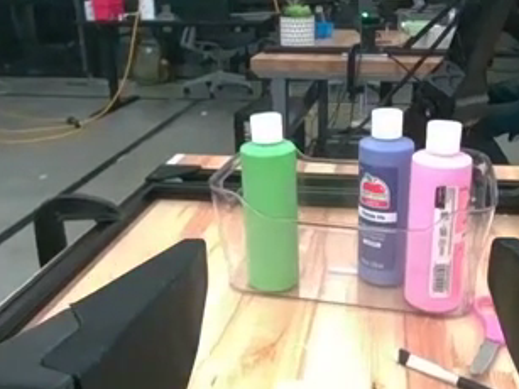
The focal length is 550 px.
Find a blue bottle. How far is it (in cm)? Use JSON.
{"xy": [384, 147], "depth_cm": 47.1}
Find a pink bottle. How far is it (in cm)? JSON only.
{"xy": [442, 169], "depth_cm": 43.7}
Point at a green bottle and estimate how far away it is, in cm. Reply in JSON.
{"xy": [267, 153], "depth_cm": 46.6}
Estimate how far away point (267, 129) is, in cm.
47.2
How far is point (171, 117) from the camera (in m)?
4.214
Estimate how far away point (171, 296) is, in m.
0.083
